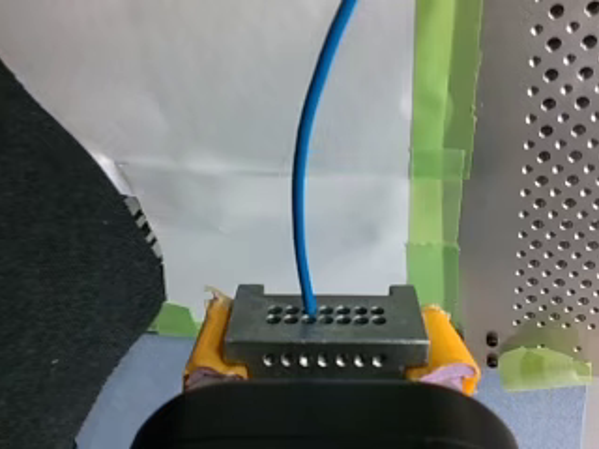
How much extra distance from the camera does point (94, 139) have compared with point (440, 45), in meters? Leave out the unit.
Answer:
0.147
What is the depth value of point (216, 206), in meters? Leave out the unit.
Answer:
0.512
Range to point (251, 255), in meters? Leave out the unit.
Answer:
0.533
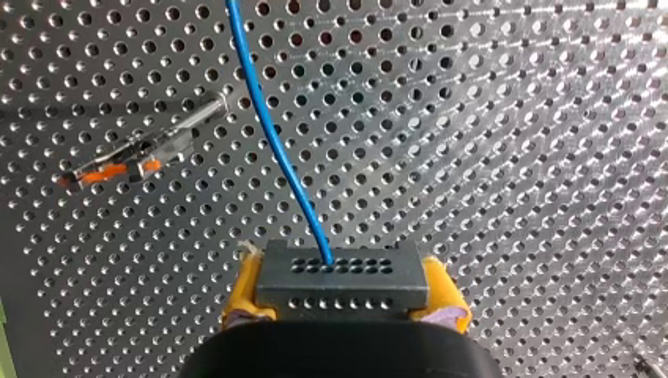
What is the depth value of point (295, 233), in meters? Leave out the unit.
Answer:
0.370
Range to point (189, 43), in meters? Leave out the unit.
Answer:
0.321
